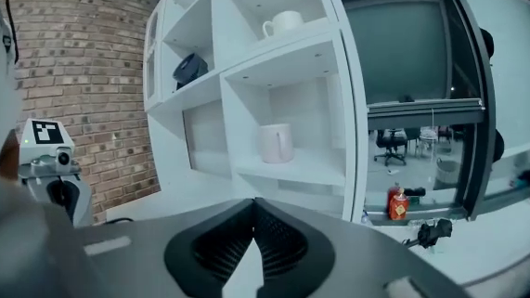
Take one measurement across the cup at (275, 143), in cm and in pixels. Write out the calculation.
True size: about 8.0 cm
Endpoints: (259, 143), (291, 143)
Size in the image = 291 - 259 = 32 px
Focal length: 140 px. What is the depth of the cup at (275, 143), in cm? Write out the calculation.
Depth = focal length * true size / size in the image = 140 * 8.0 / 32 = 35.0 cm
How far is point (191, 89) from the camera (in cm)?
46.4
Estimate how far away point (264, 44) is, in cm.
26.6
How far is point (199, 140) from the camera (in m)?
0.90
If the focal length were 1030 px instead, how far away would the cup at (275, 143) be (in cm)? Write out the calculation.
Depth = focal length * true size / size in the image = 1030 * 8.0 / 32 = 257.5 cm
